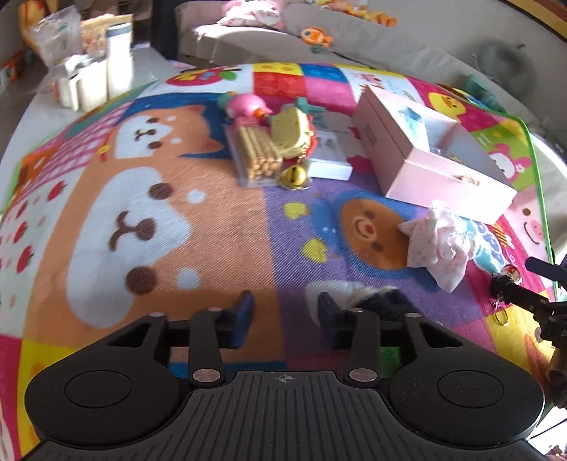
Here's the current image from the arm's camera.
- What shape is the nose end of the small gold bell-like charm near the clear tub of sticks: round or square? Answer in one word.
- Round
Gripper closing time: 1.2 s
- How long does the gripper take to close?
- 1.2 seconds
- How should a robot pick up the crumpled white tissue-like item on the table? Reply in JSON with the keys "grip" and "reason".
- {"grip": "gentle pinch", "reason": "it looks thin and soft, so it could tear"}
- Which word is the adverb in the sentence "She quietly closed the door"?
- Quietly
- Range to the surface at (104, 311)? Answer in a sentence.
- The surface at (104, 311) has a depth from the camera of 13.5 cm.
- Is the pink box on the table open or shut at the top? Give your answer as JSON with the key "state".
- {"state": "open"}
